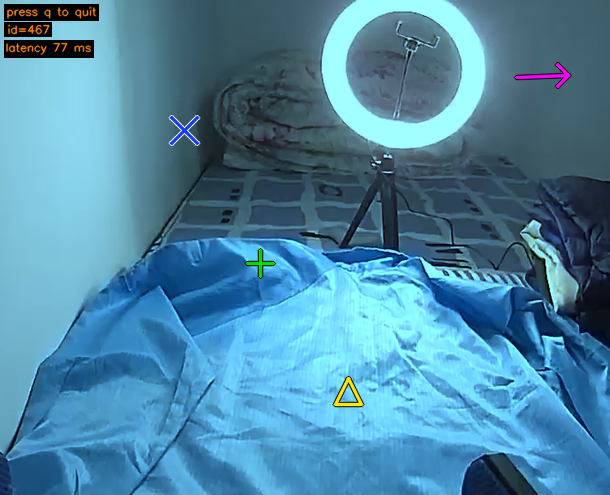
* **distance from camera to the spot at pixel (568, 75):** 1.919 meters
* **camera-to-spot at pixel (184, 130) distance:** 1.294 meters
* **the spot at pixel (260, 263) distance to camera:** 0.824 meters
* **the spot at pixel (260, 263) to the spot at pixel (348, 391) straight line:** 0.269 meters
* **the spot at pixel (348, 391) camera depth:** 0.633 meters
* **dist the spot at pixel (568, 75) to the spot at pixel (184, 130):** 1.538 meters
